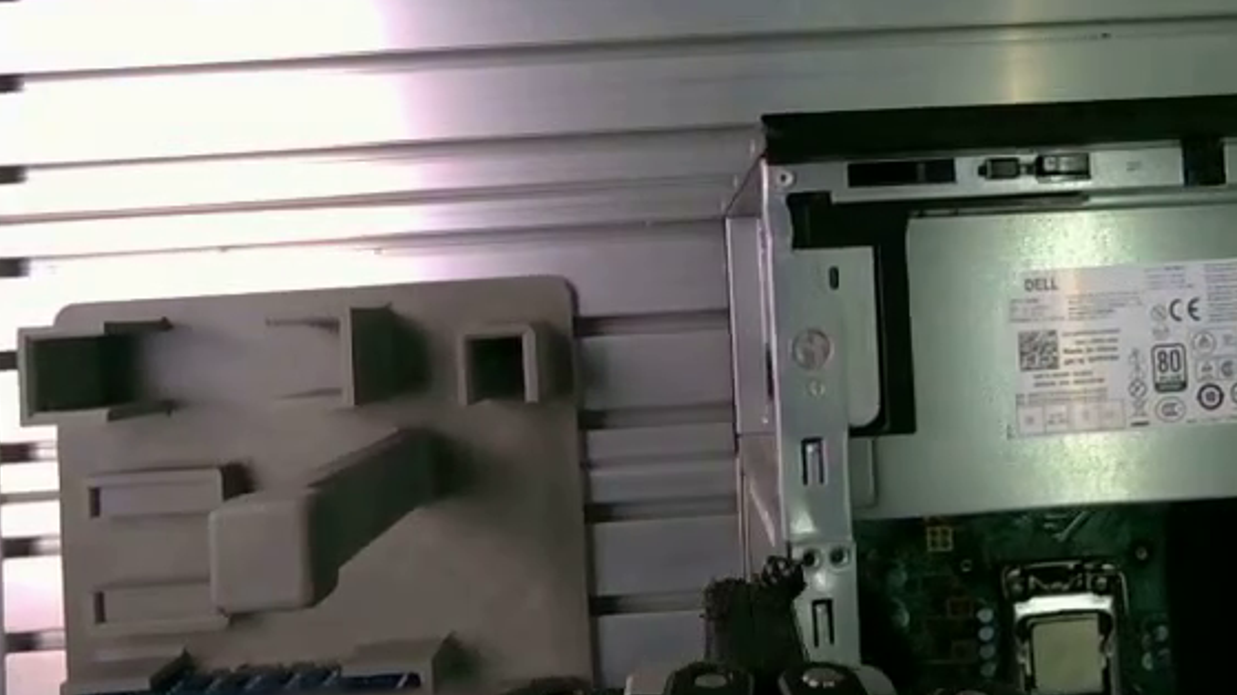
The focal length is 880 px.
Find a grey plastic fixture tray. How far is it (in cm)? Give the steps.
Pixel: (521, 507)
Edges: (63, 565), (585, 516)
Apparent size = sqrt((585 - 63)^2 + (565 - 516)^2) = 524 px
Physical size ≈ 22.0 cm
Depth = focal length * physical size / apparent size = 880 * 22.0 / 524 = 36.9 cm
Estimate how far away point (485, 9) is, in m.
0.379
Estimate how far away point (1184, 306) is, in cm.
22.4
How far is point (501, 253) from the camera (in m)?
0.377
